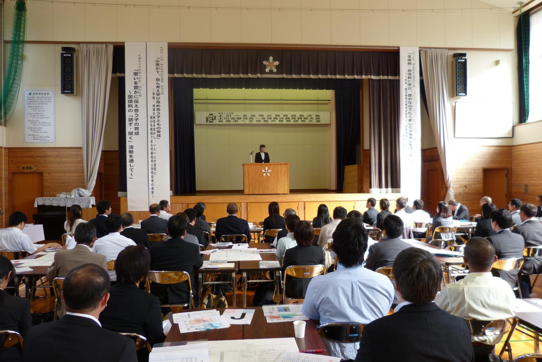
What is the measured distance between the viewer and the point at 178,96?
496 inches

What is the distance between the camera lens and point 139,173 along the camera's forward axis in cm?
934

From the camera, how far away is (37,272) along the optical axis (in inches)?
137

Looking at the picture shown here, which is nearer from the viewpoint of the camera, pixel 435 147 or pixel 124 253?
pixel 124 253

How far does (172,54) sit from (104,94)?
1.91 m

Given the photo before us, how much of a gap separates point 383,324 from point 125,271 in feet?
4.43

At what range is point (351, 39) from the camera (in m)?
9.71

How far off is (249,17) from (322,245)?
694 centimetres

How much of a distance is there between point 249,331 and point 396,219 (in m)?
1.92

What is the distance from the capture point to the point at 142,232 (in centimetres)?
449

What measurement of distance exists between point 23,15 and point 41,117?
7.64 ft

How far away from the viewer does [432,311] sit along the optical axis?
1.39 meters

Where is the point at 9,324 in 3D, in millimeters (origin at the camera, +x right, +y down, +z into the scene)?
(-1341, 734, 2004)

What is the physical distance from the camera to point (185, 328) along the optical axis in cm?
203

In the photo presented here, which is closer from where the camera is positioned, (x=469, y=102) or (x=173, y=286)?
(x=173, y=286)

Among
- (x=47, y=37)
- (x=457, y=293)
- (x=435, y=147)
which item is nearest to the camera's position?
(x=457, y=293)

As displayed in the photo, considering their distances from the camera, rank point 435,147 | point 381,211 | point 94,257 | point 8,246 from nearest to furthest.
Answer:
point 94,257 → point 8,246 → point 381,211 → point 435,147

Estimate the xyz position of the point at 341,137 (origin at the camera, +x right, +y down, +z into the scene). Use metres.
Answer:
(2.44, -1.52, 13.52)

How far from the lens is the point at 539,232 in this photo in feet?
15.1

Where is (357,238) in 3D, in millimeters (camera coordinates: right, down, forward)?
(476, 319, 2150)

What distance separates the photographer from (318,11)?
966 centimetres

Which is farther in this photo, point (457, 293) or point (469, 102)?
point (469, 102)

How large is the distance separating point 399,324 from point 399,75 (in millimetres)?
9660
